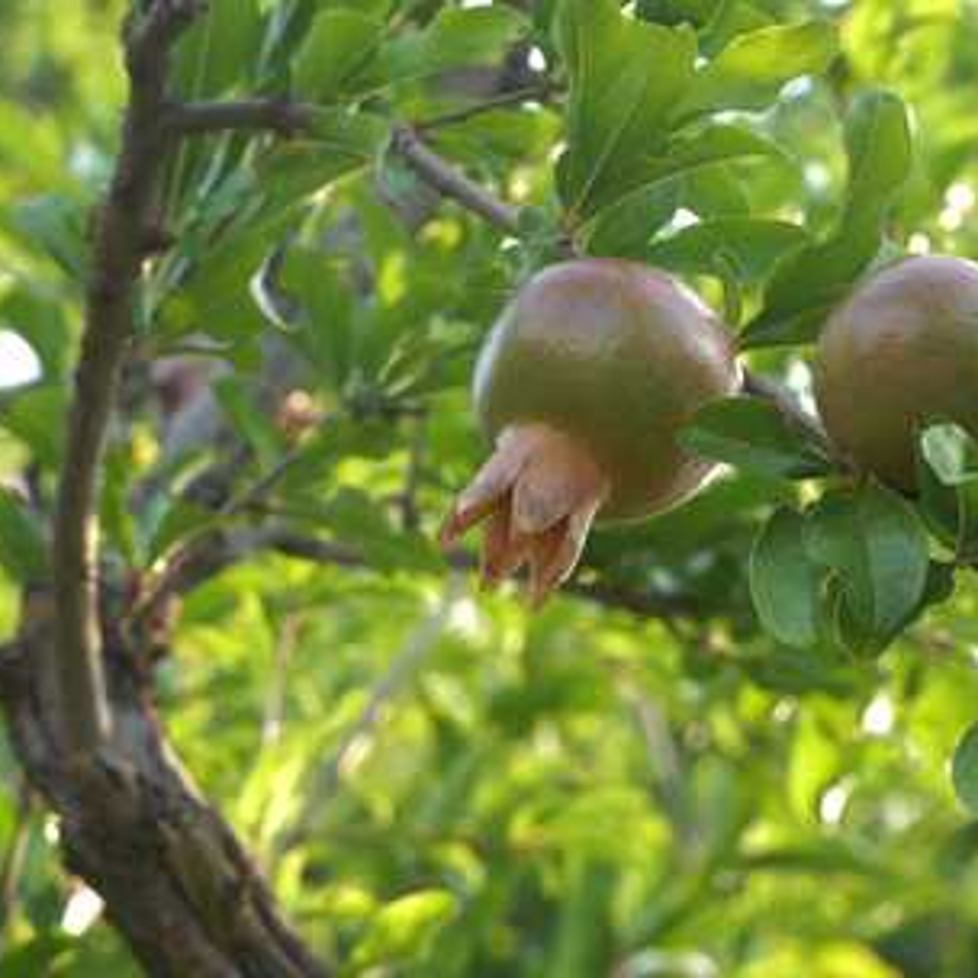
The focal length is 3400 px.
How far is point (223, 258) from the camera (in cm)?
101.4
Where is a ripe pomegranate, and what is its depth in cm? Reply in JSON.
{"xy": [966, 361], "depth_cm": 79.9}
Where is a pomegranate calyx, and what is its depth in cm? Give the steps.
Position in the image: (532, 506)
Opposite edges: (493, 583), (561, 432)
Size in the image = √((561 − 493)² + (583 − 432)²) = 166 px
Physical size ≈ 4.0 cm
Distance = focal length × physical size ÷ size in the image = 3400 × 4.0 ÷ 166 = 81.9 cm
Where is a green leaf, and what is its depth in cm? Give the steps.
Position in the image: (854, 230)
Opposite edges: (783, 342), (902, 101)
Size in the image = √((902 − 783)² + (342 − 101)²) = 269 px
Physical size ≈ 6.9 cm
Distance = focal length × physical size ÷ size in the image = 3400 × 6.9 ÷ 269 = 87.2 cm
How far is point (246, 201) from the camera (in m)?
1.007
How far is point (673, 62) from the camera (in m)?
0.871
